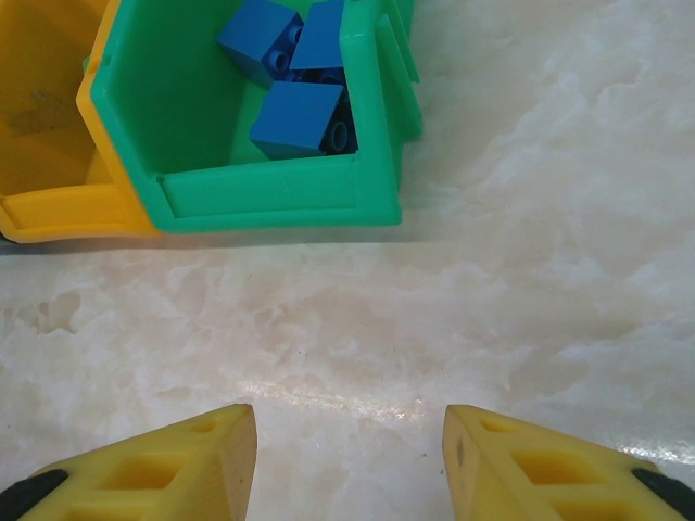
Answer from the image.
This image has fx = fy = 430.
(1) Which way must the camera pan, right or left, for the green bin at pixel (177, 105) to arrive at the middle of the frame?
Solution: left
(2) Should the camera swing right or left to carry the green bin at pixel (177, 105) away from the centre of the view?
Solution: right
